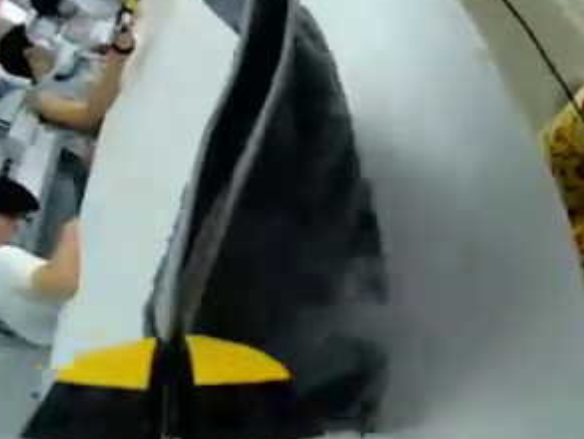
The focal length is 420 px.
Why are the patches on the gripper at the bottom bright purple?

They're yellow, not purple.

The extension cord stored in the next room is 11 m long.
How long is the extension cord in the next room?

11 m

Estimate depth: the point at <88, 230>. (in inches) Answer in JSON.

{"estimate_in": 49.9}

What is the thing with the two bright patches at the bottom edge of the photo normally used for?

Gripping and picking up objects

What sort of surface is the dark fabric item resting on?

A smooth, pale table

